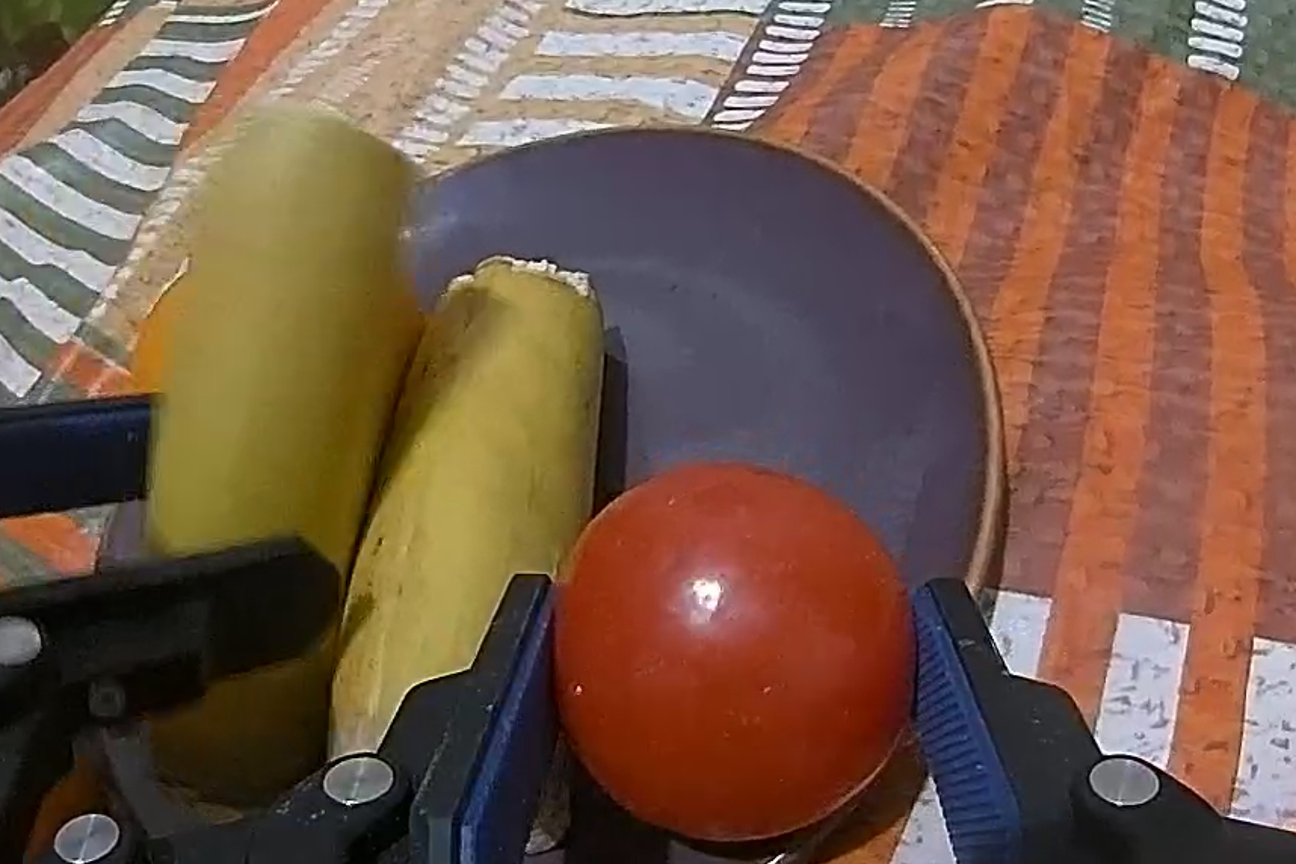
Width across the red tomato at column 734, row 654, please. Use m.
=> 0.042 meters
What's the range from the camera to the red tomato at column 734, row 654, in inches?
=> 3.8 inches or so.
